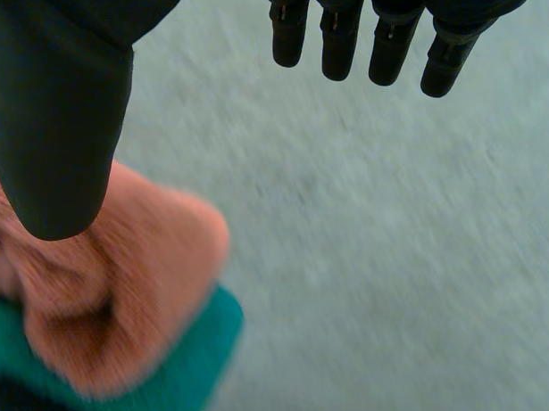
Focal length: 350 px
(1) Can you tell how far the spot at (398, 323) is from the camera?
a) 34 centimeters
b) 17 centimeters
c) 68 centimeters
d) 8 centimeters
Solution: c) 68 centimeters
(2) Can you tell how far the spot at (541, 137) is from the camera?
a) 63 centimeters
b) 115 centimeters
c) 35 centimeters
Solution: a) 63 centimeters
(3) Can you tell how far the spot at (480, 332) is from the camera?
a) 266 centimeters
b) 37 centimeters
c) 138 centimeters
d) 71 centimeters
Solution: d) 71 centimeters
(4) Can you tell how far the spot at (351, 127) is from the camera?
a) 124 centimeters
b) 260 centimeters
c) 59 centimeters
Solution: c) 59 centimeters
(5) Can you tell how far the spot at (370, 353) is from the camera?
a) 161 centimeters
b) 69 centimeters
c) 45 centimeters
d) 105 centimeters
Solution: b) 69 centimeters
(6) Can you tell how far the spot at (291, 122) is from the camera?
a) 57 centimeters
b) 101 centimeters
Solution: a) 57 centimeters
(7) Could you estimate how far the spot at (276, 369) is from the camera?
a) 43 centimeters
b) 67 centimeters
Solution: b) 67 centimeters
